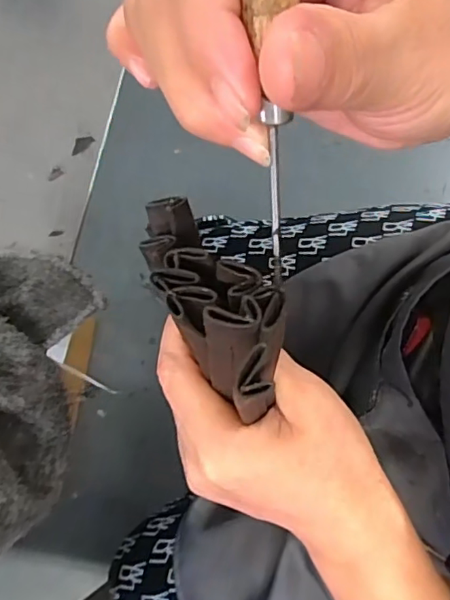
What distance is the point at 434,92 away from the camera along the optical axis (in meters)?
0.13

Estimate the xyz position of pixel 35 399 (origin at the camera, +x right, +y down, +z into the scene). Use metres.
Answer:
(-0.076, 0.040, 0.240)

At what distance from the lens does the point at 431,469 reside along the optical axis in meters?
0.37

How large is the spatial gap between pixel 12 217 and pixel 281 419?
158mm

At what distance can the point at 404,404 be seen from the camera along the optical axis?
361 millimetres

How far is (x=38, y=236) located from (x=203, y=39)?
0.17m

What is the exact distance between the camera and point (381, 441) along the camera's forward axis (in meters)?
0.39

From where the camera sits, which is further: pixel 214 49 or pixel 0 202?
pixel 0 202

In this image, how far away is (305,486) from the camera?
22.0 cm

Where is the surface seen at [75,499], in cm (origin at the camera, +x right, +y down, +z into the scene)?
(-28.8, 39.2, 116.6)

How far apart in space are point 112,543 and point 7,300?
103.9cm

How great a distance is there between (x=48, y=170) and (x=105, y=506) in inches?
40.48

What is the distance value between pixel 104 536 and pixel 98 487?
0.09 m

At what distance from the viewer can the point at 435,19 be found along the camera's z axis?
0.13 m

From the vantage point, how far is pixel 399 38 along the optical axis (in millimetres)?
120

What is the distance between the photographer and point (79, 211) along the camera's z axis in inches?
10.46

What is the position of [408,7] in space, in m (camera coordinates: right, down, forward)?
(0.046, -0.073, 0.123)

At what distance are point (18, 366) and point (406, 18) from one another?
0.20 m

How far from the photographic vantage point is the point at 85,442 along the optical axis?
1.17 metres
